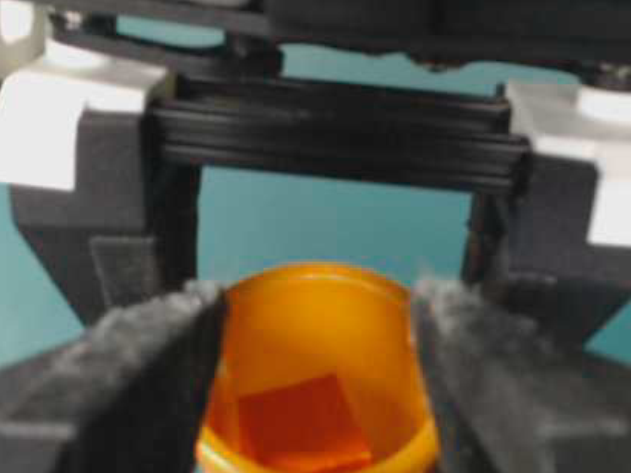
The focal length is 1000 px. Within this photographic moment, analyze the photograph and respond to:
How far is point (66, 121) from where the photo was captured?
0.142 meters

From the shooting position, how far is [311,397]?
16.8 centimetres

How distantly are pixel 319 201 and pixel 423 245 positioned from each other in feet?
0.148

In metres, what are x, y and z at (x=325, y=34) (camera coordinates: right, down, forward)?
(0.001, -0.028, 0.138)

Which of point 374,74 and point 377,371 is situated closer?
point 377,371

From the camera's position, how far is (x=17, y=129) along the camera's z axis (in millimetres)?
143

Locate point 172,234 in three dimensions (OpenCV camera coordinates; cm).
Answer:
(-2.3, 0.0, 16.4)

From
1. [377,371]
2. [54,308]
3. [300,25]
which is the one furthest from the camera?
[54,308]

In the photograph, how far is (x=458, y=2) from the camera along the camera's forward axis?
142 millimetres

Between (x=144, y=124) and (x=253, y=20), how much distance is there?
0.072 feet

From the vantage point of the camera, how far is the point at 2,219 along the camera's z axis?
388 millimetres

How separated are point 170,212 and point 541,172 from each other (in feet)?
0.193

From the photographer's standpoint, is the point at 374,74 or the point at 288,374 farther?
the point at 374,74

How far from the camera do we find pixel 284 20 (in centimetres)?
13.8

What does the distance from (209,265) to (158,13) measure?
24.3 centimetres

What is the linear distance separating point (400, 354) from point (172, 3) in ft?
0.236

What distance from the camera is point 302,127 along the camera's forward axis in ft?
0.500

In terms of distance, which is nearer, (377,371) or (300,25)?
(300,25)

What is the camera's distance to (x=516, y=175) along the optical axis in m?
0.154

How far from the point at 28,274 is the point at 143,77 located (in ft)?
0.789

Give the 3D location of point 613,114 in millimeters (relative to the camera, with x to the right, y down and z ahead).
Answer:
(48, -20, 161)

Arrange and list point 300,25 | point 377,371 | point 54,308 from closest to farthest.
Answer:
point 300,25 < point 377,371 < point 54,308

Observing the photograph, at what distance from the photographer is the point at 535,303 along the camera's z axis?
0.156 meters
